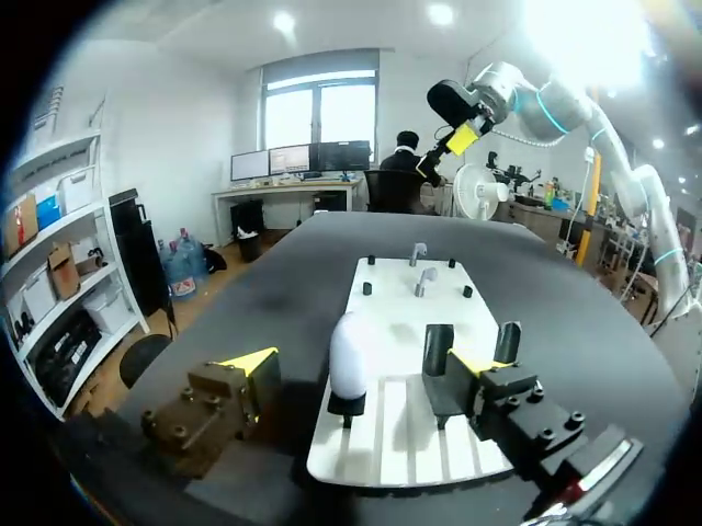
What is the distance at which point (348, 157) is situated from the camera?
2.341 metres

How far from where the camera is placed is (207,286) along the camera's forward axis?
1.717 metres

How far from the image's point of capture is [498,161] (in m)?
2.205

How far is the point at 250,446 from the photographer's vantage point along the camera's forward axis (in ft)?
0.338

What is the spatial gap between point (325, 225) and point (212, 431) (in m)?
0.542

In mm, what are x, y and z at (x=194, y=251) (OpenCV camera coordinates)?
(-1455, -146, 1633)

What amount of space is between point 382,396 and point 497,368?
0.094 m

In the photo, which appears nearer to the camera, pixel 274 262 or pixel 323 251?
pixel 274 262

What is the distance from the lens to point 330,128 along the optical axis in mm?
2594

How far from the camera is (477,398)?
0.214 ft

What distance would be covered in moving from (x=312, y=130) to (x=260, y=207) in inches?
48.65

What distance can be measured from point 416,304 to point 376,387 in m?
0.116

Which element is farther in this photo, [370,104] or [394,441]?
[370,104]

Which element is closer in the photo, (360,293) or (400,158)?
(360,293)

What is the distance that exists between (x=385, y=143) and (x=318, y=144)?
814mm

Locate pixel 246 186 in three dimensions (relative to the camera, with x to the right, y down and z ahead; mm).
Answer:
(-1294, -915, 2254)

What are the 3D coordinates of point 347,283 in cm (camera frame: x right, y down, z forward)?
(-1.9, 2.0, 30.1)

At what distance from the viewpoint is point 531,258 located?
38.1 cm

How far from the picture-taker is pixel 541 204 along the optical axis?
1285 millimetres

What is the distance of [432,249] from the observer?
0.411m

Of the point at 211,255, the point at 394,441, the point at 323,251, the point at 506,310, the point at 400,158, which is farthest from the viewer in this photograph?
the point at 211,255

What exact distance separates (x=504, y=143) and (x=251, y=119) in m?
3.302

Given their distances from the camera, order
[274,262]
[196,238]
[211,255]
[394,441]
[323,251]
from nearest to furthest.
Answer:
[394,441] → [274,262] → [323,251] → [211,255] → [196,238]
